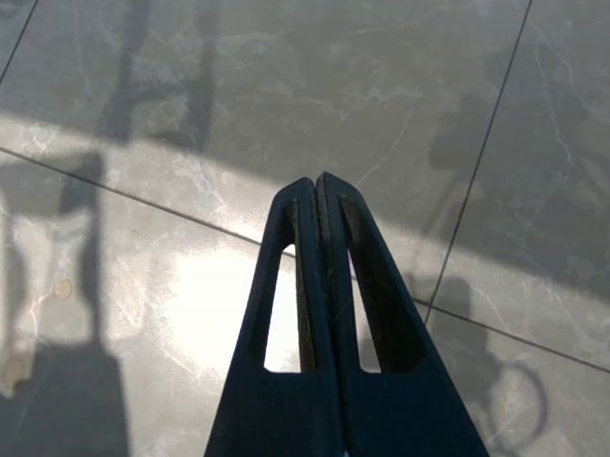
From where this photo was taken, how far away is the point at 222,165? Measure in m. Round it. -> 0.69
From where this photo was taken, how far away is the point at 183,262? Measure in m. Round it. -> 0.67
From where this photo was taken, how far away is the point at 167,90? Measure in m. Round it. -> 0.70
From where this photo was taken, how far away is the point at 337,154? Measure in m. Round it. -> 0.68
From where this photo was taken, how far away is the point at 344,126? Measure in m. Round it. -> 0.69
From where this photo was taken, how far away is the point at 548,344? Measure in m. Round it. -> 0.65
